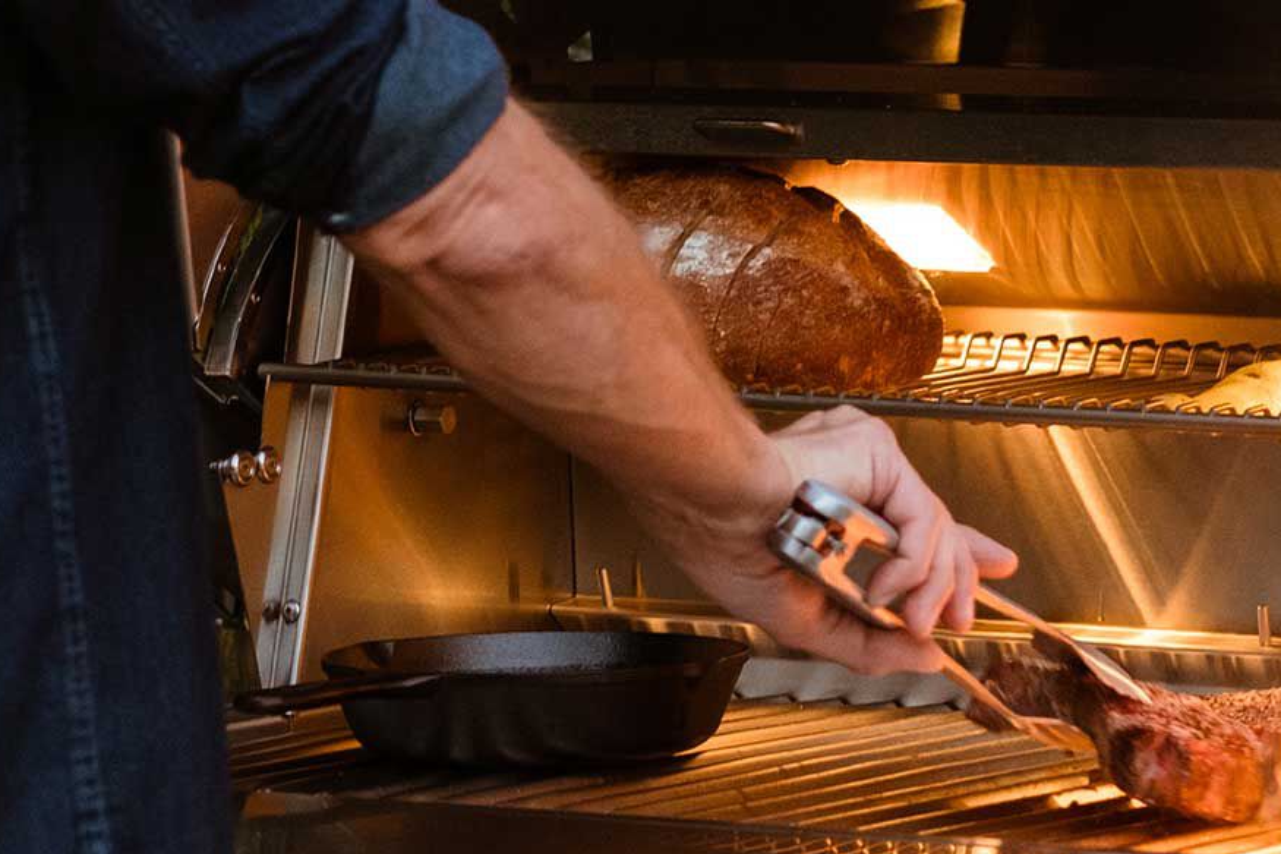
Query: So how far is the cast iron skillet at [524, 693] from pixel [798, 52]? Answer in a sentence.
Result: The distance separating the cast iron skillet at [524, 693] and pixel [798, 52] is roughly 0.52 meters.
Query: Could you estimate how far the loaf of bread is from the camera? Answer in a sentence.
Result: Measured from the camera, the loaf of bread is 2.43 meters away.
Query: Please determine how far apart the metal tongs at [863, 529] and the loaf of bread at [783, 277] are. Answer in a sentence.
Result: A straight line from the metal tongs at [863, 529] to the loaf of bread at [783, 277] would be 0.66 meters long.
Query: depth of the cast iron skillet
Answer in a sentence.
Result: Seen from the camera, the cast iron skillet lies at a depth of 2.24 meters.
Query: Using depth, how far is pixel [393, 185] from pixel [763, 342]? Answer in a sentence.
Result: The 3D distance between pixel [393, 185] and pixel [763, 342] comes to 0.90 meters.
